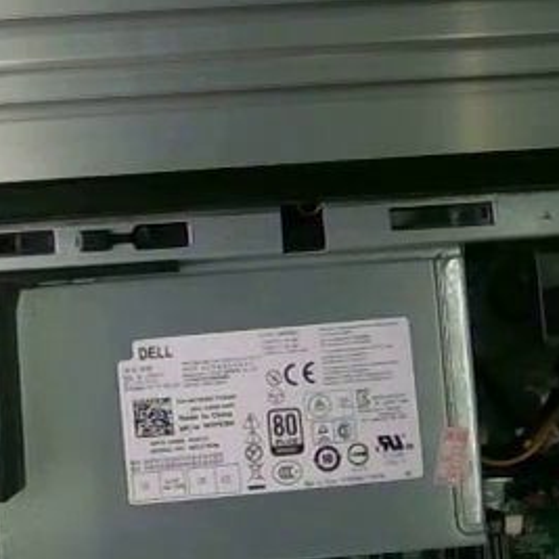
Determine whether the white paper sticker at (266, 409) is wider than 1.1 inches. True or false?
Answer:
true
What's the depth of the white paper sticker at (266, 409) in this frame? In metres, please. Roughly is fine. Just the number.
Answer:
0.22
